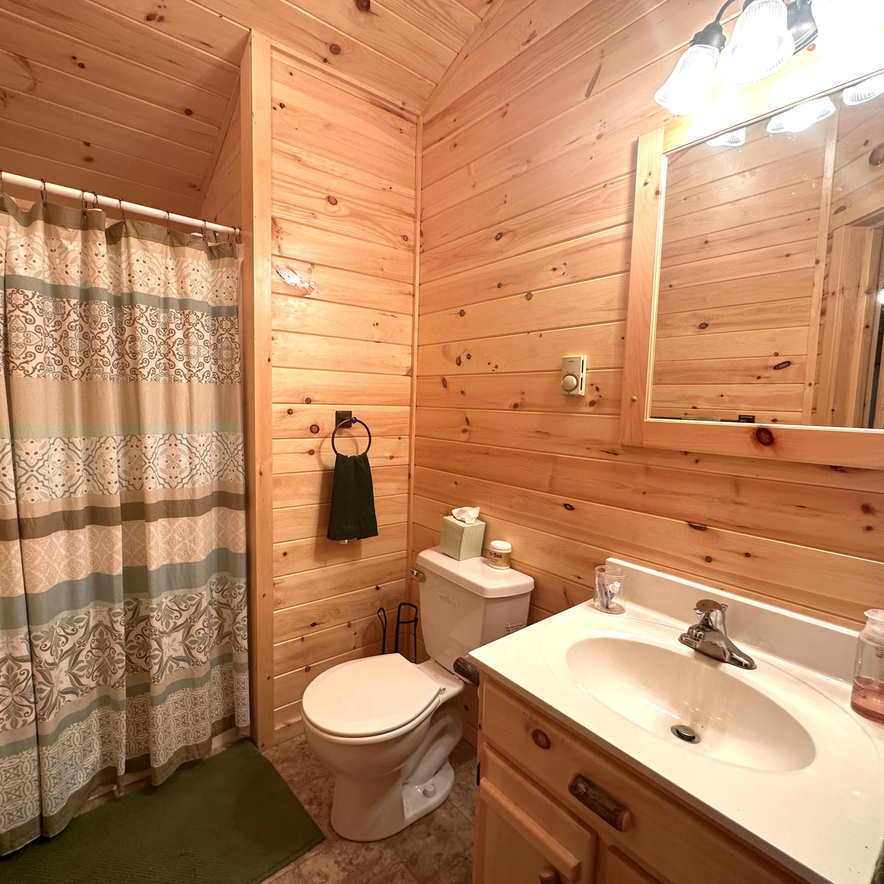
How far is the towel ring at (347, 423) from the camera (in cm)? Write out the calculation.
Endpoints: (338, 410), (338, 456)
True span ~ 18.2 cm
Apparent span = 456 - 410 = 46 px
Focal length ~ 480 px
Distance = focal length * true span / apparent span = 480 * 18.2 / 46 = 189.9 cm
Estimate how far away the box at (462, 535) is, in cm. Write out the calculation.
Endpoints: (440, 538), (483, 538)
True span ~ 16.2 cm
Apparent span = 483 - 440 = 43 px
Distance = focal length * true span / apparent span = 480 * 16.2 / 43 = 180.8 cm
